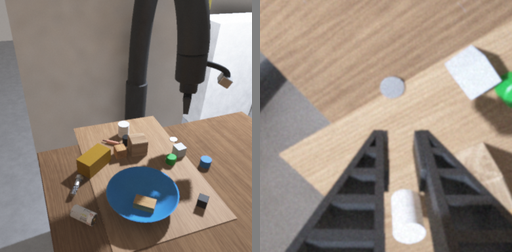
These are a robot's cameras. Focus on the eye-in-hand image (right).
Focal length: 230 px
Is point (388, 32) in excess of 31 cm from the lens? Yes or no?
No

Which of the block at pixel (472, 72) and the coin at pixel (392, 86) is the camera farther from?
The coin is deeper.

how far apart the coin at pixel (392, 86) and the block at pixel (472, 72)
Straight line: 6.8 cm.

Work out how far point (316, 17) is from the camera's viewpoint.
It's roughly 16.9 cm from the lens.

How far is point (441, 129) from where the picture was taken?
About 23.6 cm from the camera.

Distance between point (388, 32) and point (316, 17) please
My estimate is 5.9 cm.

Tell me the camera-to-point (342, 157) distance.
I'd estimate 25.7 cm.

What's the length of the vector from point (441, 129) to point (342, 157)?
About 10.7 cm, straight-line.

